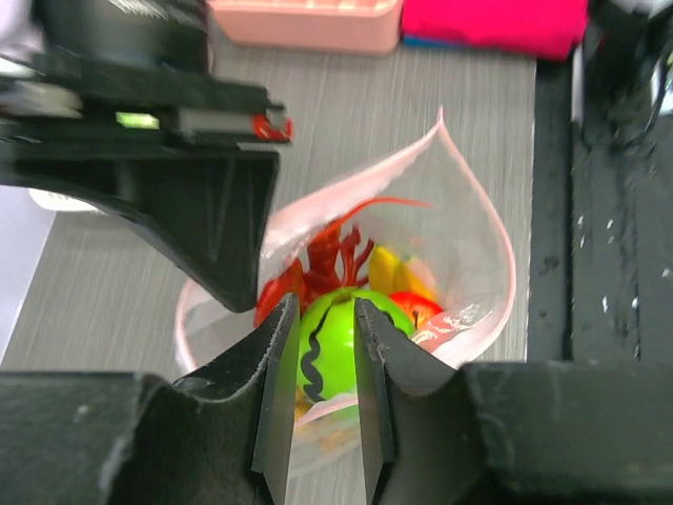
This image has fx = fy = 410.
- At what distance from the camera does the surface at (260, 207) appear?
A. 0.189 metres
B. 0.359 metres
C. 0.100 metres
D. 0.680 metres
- A
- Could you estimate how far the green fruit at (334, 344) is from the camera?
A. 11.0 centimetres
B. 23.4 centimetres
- B
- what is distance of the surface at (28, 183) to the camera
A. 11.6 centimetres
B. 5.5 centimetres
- A
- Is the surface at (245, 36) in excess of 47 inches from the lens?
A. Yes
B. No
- B
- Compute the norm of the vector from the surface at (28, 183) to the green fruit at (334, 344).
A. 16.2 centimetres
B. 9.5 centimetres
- A
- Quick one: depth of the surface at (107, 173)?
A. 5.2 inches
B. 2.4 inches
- A
